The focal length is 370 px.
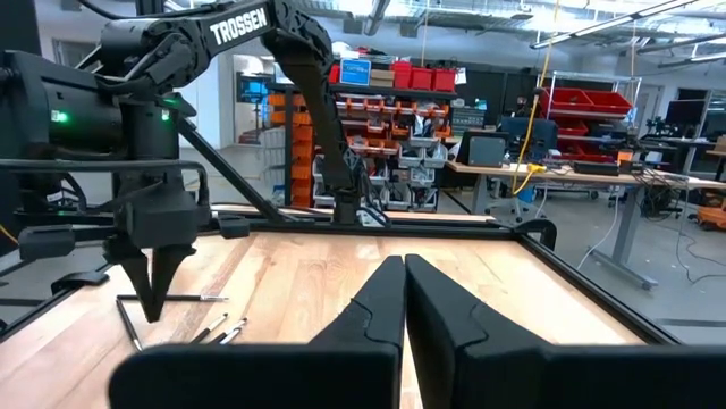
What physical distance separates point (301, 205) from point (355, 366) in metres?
2.699

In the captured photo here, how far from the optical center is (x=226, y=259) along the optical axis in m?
0.600

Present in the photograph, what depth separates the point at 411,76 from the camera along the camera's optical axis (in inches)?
86.05

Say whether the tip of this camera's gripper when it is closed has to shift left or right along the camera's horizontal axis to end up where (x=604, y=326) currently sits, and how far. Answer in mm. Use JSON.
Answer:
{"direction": "right", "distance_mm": 302}

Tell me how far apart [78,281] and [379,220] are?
0.506 metres

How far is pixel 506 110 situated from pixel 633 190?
2.260m

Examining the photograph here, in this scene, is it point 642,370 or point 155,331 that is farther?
point 155,331

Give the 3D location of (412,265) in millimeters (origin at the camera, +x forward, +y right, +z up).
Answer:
(95, 12, -15)

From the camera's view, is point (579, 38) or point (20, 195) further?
point (579, 38)

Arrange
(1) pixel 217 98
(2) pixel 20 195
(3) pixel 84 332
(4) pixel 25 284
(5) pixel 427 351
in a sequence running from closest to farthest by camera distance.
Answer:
(5) pixel 427 351, (3) pixel 84 332, (2) pixel 20 195, (4) pixel 25 284, (1) pixel 217 98

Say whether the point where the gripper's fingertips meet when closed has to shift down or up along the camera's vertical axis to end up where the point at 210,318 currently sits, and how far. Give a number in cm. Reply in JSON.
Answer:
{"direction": "down", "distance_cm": 11.6}

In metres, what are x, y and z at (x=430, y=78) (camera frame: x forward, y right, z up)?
(2.188, 0.393, 0.760)

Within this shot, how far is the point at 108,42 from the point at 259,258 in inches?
14.91

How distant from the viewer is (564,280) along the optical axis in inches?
23.83

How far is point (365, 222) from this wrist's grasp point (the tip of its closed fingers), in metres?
0.660

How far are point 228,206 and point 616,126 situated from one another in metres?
4.207

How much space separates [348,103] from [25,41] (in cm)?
205.0

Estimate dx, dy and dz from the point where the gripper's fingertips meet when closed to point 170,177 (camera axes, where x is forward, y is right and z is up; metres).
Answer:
(0.215, -0.182, 0.044)

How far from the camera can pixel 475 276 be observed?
599mm

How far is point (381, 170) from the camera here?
2286mm

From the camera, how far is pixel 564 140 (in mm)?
3595

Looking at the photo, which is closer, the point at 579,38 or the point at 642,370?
the point at 642,370

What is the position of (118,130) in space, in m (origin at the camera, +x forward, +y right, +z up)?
(0.299, -0.201, 0.063)

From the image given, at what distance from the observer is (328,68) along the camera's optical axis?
0.565 metres

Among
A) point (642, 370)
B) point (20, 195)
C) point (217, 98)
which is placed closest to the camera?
point (642, 370)

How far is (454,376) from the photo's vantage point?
0.062 metres

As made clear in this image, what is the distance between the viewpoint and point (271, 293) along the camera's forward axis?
505mm
